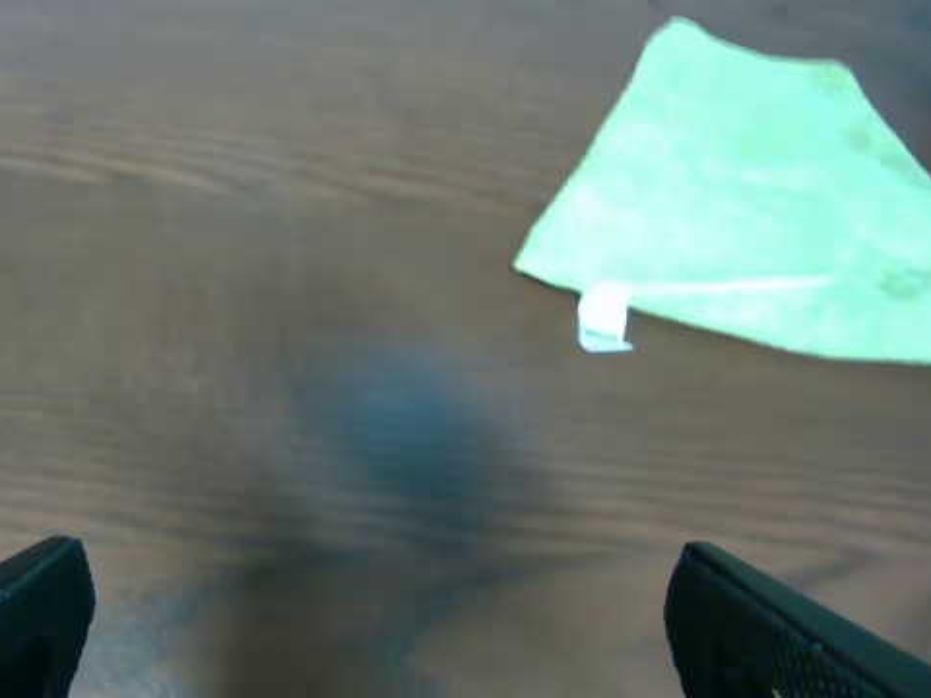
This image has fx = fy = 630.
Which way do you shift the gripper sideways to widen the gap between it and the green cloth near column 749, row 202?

Left

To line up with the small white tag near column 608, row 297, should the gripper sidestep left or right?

Right

